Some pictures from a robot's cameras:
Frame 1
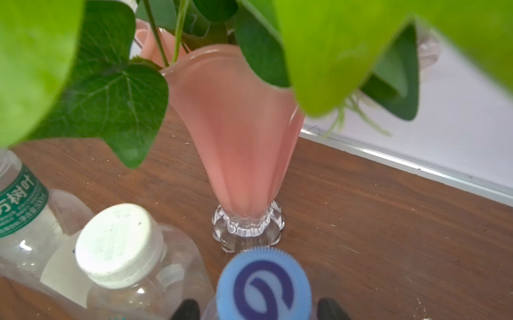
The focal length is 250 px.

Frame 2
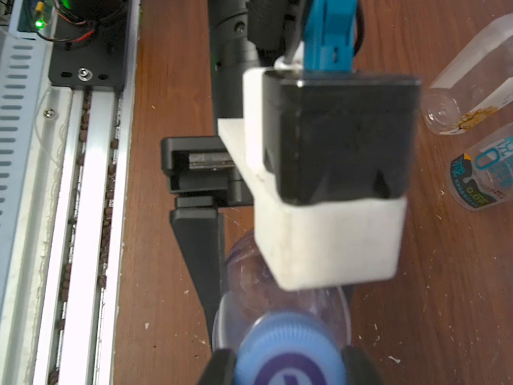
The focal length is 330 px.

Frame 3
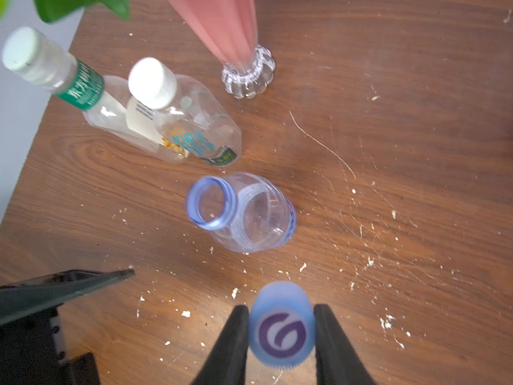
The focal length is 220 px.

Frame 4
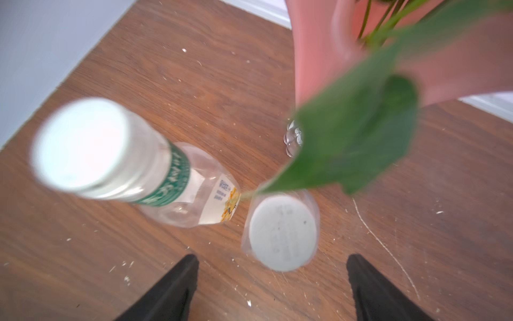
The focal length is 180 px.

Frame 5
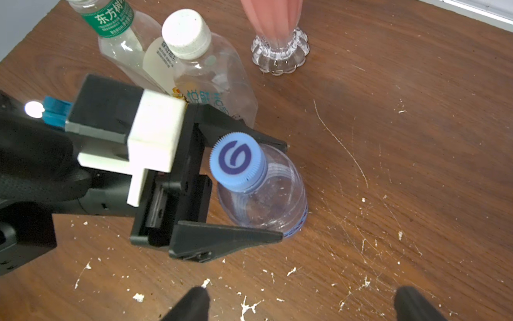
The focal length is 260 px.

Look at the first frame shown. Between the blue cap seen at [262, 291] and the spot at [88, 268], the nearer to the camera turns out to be the blue cap seen at [262, 291].
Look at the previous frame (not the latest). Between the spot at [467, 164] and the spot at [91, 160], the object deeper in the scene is the spot at [467, 164].
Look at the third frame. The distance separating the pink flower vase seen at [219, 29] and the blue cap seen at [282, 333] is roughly 28.7cm.
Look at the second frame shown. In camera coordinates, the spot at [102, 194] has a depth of 33.4cm.
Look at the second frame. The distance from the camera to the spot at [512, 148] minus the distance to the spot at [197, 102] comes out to -8.3cm.
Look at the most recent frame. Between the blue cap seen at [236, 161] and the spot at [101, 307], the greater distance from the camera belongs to the spot at [101, 307].
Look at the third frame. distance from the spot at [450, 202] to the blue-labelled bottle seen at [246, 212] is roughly 28.1cm
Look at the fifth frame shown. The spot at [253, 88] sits 41.5cm from the camera.
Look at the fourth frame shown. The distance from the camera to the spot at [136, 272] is 24.1cm.
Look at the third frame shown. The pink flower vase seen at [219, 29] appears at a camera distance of 25.2cm.
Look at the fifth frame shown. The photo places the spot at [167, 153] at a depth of 14.9cm.
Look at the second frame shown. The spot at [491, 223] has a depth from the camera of 40.1cm.
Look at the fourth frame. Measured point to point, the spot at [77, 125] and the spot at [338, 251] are 29.2cm apart.
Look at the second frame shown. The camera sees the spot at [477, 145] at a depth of 33.2cm.
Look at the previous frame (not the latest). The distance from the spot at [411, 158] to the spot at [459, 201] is 9.1cm.
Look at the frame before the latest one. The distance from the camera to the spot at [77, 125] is 7.2cm.
